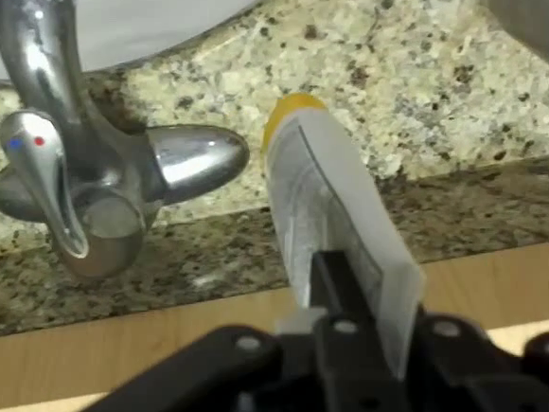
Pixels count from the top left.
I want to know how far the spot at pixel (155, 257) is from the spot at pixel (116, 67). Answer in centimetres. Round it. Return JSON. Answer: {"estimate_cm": 12}
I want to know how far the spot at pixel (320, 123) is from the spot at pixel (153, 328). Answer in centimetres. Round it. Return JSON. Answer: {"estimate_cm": 22}
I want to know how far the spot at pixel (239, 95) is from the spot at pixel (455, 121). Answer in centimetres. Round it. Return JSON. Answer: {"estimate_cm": 13}
